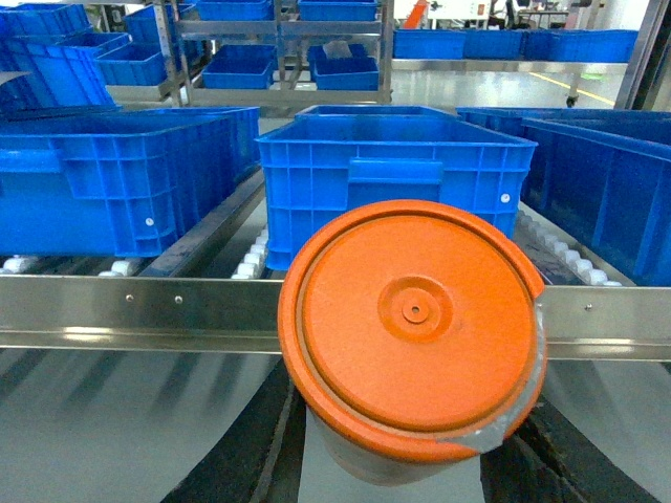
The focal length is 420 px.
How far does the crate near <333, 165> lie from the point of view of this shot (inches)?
18.6
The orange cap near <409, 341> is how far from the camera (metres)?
0.065
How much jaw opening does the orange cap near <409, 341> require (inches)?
1.6
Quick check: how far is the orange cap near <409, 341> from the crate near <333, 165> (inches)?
16.7
